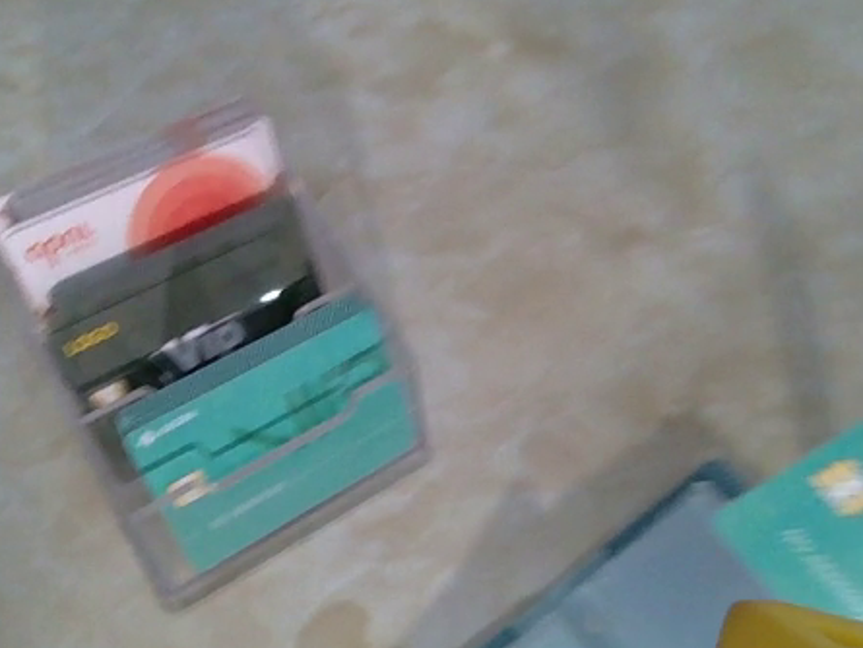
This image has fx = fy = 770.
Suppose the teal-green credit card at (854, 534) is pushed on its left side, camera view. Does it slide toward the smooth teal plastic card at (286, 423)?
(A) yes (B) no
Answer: (B) no
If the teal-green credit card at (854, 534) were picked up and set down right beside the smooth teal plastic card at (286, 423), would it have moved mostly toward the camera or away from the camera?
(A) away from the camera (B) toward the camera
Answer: (A) away from the camera
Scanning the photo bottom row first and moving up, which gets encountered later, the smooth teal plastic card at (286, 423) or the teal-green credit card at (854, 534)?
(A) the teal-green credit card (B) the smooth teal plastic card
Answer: (B) the smooth teal plastic card
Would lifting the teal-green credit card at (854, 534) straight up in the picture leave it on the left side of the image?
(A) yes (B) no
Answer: (B) no
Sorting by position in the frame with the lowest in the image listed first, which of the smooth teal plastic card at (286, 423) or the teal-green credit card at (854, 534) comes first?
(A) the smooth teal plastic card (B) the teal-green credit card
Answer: (B) the teal-green credit card
